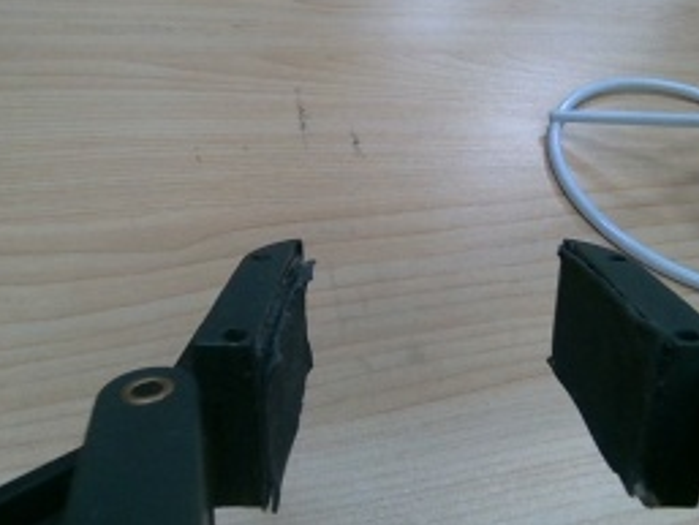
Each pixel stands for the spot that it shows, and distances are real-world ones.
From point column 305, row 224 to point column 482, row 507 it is 11 cm.
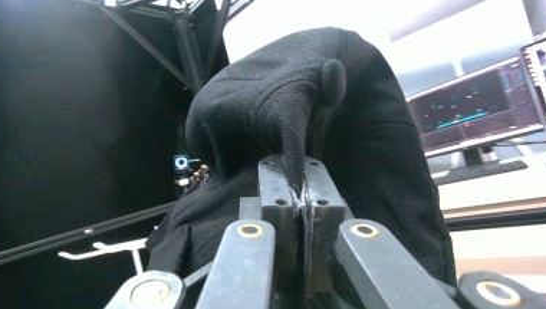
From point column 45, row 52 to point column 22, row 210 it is 70 cm.
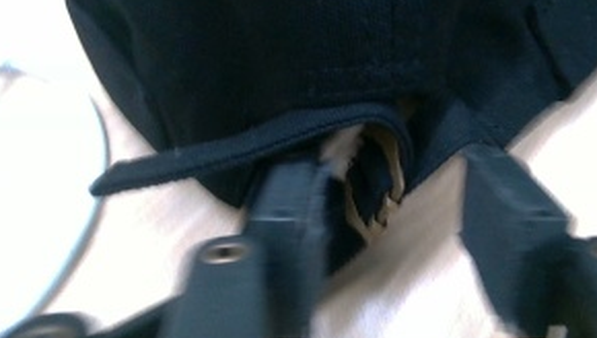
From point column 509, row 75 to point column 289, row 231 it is 10 cm.
